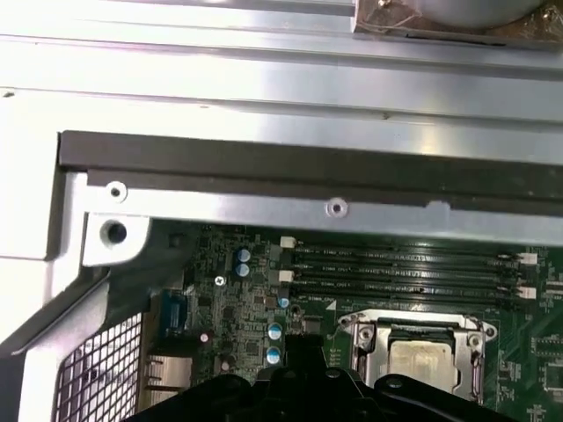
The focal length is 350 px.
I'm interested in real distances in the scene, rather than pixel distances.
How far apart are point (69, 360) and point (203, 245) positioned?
0.363 feet

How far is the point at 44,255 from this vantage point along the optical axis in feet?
0.257

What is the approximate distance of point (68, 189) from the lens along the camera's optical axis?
8.0cm

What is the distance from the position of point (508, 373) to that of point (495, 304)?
0.045m

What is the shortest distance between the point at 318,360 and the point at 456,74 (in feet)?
0.783

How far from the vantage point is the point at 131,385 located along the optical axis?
0.588ft

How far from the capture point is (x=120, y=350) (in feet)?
0.536

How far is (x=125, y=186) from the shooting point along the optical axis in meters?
0.079

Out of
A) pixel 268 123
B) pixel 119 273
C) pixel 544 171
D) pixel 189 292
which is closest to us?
pixel 544 171

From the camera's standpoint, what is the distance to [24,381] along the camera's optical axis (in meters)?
0.092

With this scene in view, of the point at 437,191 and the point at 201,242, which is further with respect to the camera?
the point at 201,242

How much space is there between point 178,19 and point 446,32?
0.197 metres

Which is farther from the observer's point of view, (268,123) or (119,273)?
(268,123)

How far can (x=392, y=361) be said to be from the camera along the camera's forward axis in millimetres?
215

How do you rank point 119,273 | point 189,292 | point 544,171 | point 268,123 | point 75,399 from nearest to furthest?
1. point 544,171
2. point 119,273
3. point 75,399
4. point 189,292
5. point 268,123

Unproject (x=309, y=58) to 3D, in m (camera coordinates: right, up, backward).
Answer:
(0.022, 0.116, -0.259)

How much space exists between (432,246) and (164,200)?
0.193 m

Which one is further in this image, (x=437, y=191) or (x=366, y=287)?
(x=366, y=287)

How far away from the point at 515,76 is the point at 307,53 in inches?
6.18

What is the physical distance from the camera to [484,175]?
0.255 feet

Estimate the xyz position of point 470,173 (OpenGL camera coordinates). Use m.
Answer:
(0.043, 0.009, -0.078)

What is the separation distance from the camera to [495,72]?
0.259 m

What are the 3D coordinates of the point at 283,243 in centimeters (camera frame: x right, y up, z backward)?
(0.3, -1.7, -20.9)
